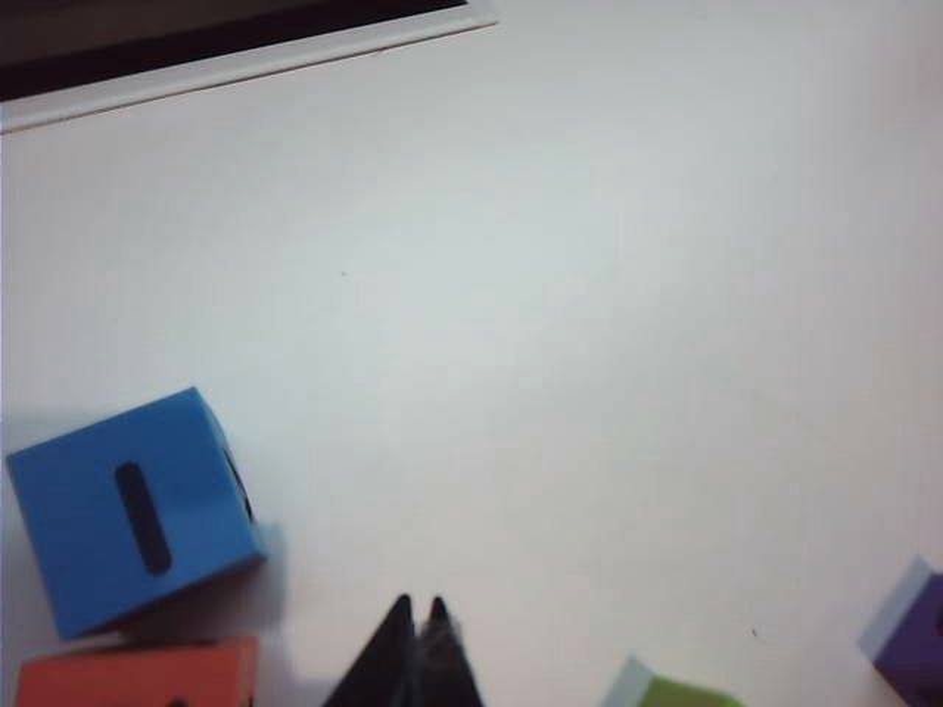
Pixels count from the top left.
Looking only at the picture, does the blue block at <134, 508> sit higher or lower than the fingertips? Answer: Higher.
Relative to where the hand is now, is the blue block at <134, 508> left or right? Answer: Left.
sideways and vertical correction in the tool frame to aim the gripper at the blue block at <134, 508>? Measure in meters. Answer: Left 0.085 meters, down 0.044 meters.
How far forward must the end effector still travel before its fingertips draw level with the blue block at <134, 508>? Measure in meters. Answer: 0.072 meters.
